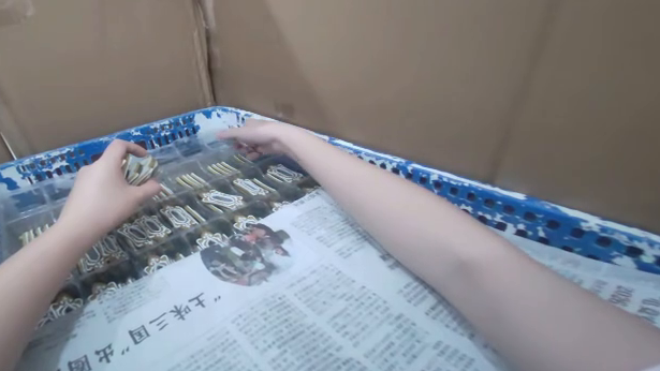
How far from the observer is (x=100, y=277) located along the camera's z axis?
29.7 centimetres

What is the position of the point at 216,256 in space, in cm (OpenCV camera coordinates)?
(-9.6, 8.1, 30.1)

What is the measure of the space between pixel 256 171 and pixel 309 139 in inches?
5.23

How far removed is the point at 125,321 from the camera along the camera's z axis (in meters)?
0.241

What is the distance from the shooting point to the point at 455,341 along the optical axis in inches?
11.03

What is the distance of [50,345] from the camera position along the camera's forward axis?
209mm

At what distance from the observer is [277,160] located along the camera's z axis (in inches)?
18.75

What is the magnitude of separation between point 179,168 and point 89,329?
0.332m

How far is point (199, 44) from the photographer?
1.587 ft

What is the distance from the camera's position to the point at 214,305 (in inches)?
10.51

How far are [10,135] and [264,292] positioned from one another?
0.431m

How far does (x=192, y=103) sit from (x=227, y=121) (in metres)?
0.078

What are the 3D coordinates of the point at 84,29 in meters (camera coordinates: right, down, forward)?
(-0.320, -0.276, 0.345)

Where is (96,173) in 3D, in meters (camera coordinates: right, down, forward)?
(-0.195, -0.007, 0.255)

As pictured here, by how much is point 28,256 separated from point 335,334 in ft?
0.691

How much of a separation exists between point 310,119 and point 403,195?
20.8cm

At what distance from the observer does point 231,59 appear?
49.3cm

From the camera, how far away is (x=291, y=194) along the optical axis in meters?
0.431
